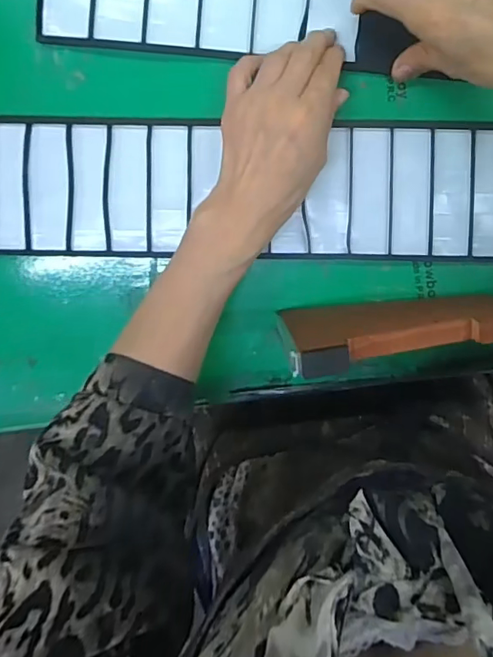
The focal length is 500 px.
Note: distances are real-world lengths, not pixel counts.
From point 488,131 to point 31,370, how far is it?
369mm

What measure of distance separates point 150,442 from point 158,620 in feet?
0.257

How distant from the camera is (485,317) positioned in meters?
0.305

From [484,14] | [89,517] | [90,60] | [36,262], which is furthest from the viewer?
[36,262]

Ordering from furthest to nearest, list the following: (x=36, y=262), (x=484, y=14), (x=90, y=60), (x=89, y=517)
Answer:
1. (x=36, y=262)
2. (x=90, y=60)
3. (x=89, y=517)
4. (x=484, y=14)

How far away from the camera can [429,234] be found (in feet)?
1.085

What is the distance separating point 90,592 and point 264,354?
0.541 feet

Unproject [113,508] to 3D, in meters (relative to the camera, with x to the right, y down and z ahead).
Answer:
(-0.062, 0.081, 0.300)

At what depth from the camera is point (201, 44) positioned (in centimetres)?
31.5

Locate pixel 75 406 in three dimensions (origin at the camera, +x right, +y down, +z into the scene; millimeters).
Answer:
(-89, 34, 313)

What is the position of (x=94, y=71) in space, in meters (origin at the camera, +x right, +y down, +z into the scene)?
(-0.108, -0.185, 0.340)

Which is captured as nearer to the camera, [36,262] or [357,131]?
[357,131]

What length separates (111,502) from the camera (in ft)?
0.983

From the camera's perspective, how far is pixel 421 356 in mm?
363

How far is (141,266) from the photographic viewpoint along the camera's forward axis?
0.378m

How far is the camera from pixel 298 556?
0.243m

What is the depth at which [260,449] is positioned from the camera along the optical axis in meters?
0.469

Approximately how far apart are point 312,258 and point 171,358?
0.117m

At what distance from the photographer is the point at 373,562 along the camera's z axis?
22.7cm

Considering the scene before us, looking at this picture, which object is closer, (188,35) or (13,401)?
(188,35)

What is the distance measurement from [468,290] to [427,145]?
0.109m

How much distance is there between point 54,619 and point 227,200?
0.206m
